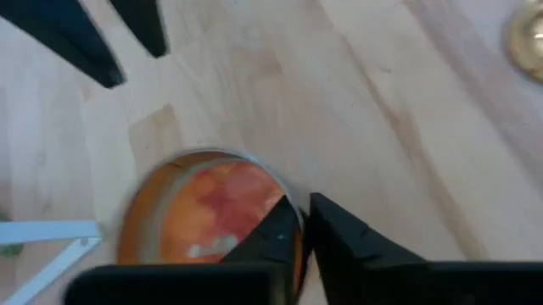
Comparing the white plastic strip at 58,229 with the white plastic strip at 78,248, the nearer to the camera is the white plastic strip at 58,229.
